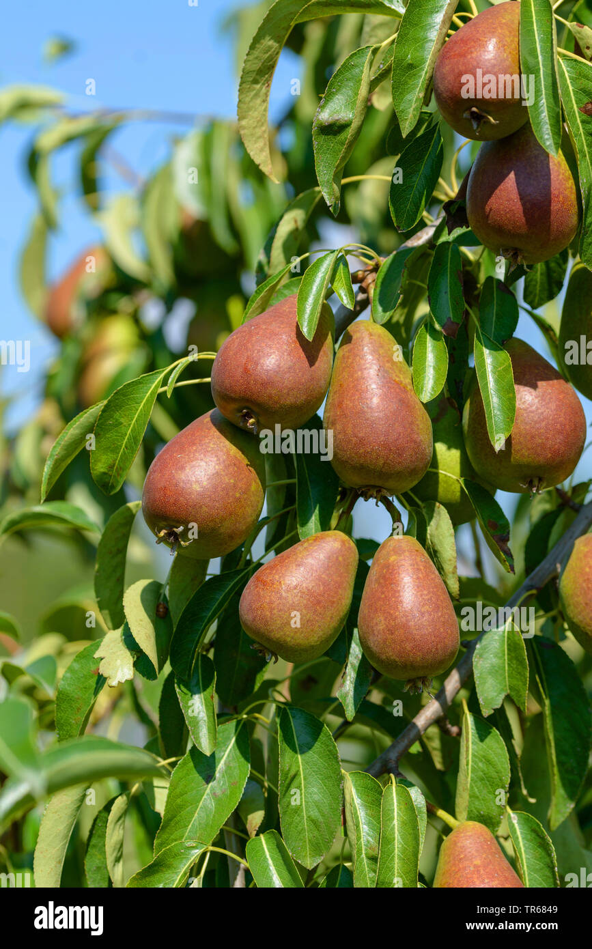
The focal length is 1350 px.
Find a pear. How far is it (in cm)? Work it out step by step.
Position in the image: (375, 415)
Edge pixels: (360, 321), (389, 493)
Span in pixels = √((389 - 360)² + (493 - 321)²) = 174 px
Actual span ≈ 9.1 cm
Depth = focal length × actual span / span in pixels = 1350 × 9.1 / 174 = 70.6 cm
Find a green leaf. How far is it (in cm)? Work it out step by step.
Position in the image: (341, 121)
Edge pixels: (333, 214), (363, 46)
Span in pixels = √((363 - 333)² + (214 - 46)²) = 171 px
Actual span ≈ 9.1 cm
Depth = focal length × actual span / span in pixels = 1350 × 9.1 / 171 = 71.8 cm
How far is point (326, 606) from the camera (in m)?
0.70
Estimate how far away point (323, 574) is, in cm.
70.5
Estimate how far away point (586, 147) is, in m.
0.70
